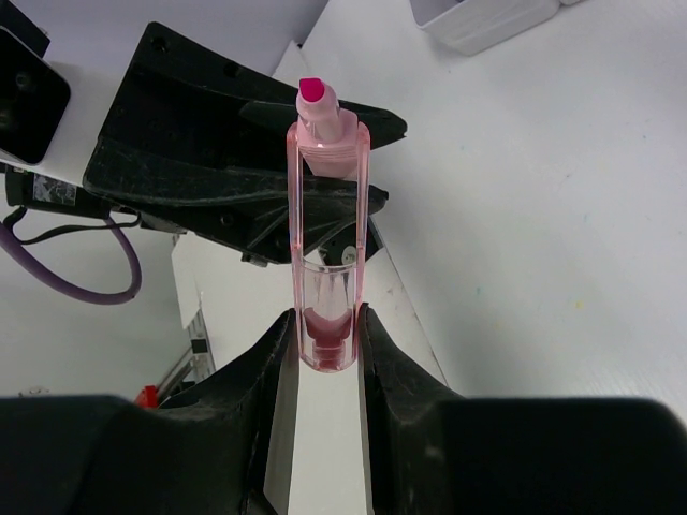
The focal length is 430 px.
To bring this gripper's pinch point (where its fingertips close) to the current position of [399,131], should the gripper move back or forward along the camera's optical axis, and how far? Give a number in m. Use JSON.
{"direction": "forward", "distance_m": 0.022}

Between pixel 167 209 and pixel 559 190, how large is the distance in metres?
0.29

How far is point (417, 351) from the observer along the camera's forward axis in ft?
1.42

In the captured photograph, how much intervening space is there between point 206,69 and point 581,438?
199mm

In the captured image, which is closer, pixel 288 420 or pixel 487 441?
pixel 487 441

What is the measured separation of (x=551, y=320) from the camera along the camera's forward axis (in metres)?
0.33

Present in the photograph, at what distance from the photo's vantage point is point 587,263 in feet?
1.02

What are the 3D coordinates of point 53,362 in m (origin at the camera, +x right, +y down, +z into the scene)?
(-0.709, 0.246, 1.017)

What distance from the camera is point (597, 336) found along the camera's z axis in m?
0.30

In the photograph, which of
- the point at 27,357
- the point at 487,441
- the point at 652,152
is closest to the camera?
the point at 487,441

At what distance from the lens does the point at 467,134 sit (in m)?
0.40

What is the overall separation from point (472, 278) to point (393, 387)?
0.33m

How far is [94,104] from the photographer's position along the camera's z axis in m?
0.19

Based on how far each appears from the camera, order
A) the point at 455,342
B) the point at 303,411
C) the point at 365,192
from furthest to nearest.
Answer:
the point at 303,411 → the point at 455,342 → the point at 365,192

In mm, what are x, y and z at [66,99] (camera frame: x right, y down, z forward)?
(-124, -72, 186)

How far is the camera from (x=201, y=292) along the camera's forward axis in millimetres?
870

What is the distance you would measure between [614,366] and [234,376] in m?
0.30

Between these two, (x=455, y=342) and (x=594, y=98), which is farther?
(x=455, y=342)

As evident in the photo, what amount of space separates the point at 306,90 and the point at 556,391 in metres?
0.31

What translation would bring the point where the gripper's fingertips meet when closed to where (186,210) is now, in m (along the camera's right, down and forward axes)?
(-0.067, -0.042, 0.043)

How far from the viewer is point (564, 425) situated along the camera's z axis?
0.03 metres

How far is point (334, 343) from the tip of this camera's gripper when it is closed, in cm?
1.0

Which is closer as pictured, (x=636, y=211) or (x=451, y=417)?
(x=451, y=417)

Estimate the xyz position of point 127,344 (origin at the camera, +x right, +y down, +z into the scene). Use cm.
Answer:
(-56.4, 21.8, 108.9)

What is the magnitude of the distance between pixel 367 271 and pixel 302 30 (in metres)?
0.40

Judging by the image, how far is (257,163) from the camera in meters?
0.21

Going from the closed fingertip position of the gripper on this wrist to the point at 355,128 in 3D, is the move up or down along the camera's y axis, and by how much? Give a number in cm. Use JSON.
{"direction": "up", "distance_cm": 5.9}
